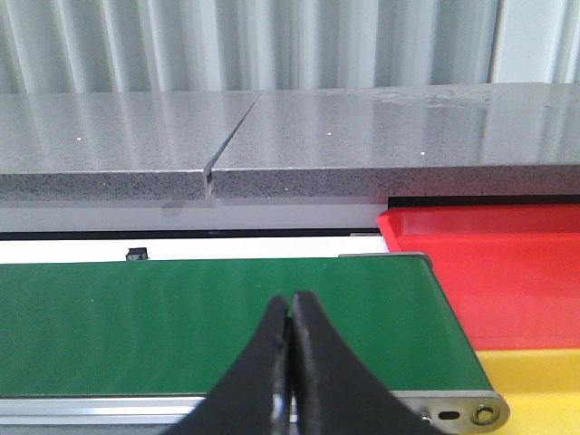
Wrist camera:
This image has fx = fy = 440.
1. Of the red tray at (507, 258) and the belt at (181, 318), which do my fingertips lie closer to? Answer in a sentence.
Between the red tray at (507, 258) and the belt at (181, 318), the end effector is closest to the belt.
